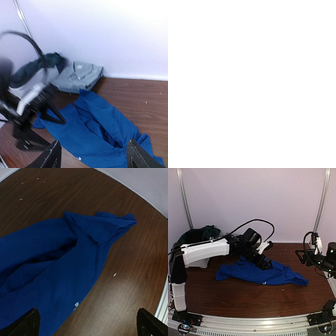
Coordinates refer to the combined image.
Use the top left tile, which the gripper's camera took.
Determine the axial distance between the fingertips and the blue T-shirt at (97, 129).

239mm

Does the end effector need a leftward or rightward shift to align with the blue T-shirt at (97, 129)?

right

